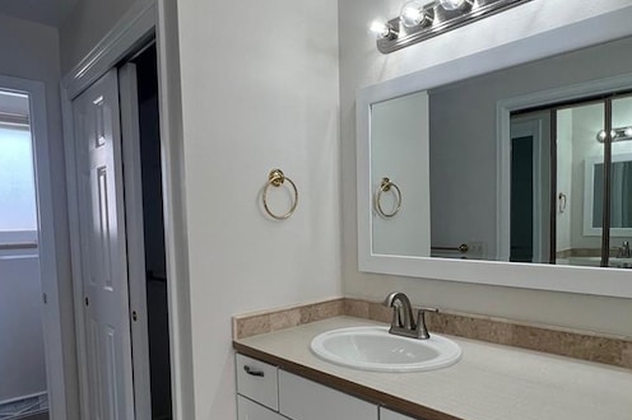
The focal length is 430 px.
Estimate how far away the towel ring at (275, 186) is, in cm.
163.7
